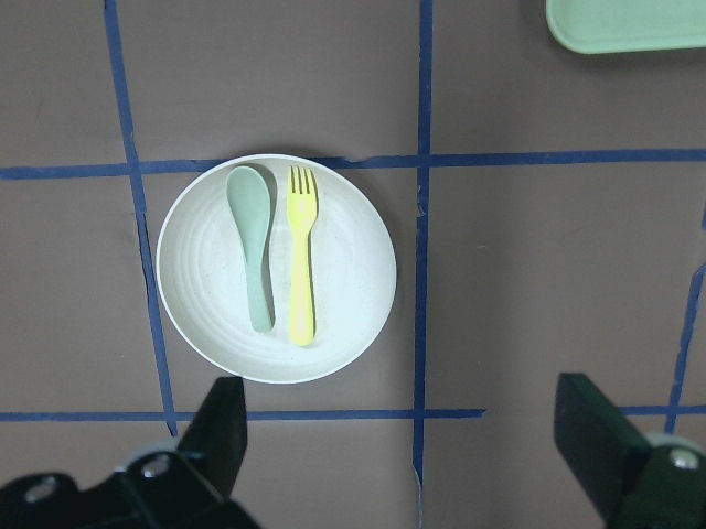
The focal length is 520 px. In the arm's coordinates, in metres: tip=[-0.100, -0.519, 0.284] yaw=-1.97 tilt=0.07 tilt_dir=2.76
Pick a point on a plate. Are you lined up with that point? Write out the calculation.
Plate: at (200, 250)
Where the gripper would land: (382, 219)
Error right in the image ≈ -0.156 m
Error up in the image ≈ -0.027 m
Image right, in the arm's axes = (cos(yaw), sin(yaw)) = (cos(-1.97), sin(-1.97)) = (-0.389, -0.921)
Image up, in the arm's axes = (-sin(yaw), cos(yaw)) = (0.921, -0.389)
Move = error right × image right + error up × image up = -0.156 × (-0.389, -0.921) + (-0.027) × (0.921, -0.389) = (0.036, 0.154) m
New position = tip + move = (-0.100, -0.519) + (0.036, 0.154) = (-0.064, -0.365) m
Length of the move = √(0.036² + 0.154²) = 0.158 m
Lined up (within 0.02 m)? 0.158 ≥ 0.02, so no
